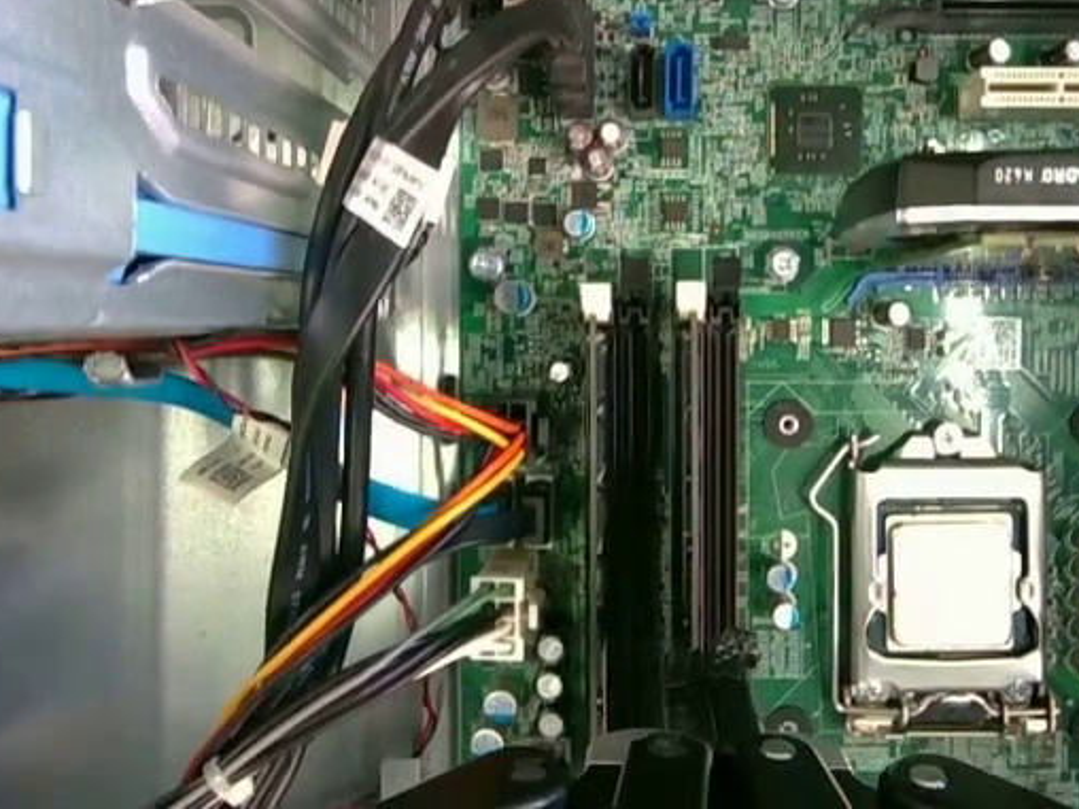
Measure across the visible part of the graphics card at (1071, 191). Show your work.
Physical span ≈ 1.2 cm
Edge pixels: (1070, 153), (1072, 227)
Span in pixels = √((1072 - 1070)² + (227 - 153)²) = 74 px
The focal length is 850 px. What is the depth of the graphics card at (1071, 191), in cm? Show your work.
Depth = focal length × physical span / span in pixels = 850 × 1.2 / 74 = 13.8 cm
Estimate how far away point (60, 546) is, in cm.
22.0
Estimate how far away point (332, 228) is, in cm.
14.4
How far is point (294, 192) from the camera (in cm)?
15.4
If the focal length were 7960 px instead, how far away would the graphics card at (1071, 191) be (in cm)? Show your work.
Depth = focal length × physical span / span in pixels = 7960 × 1.2 / 74 = 129.1 cm
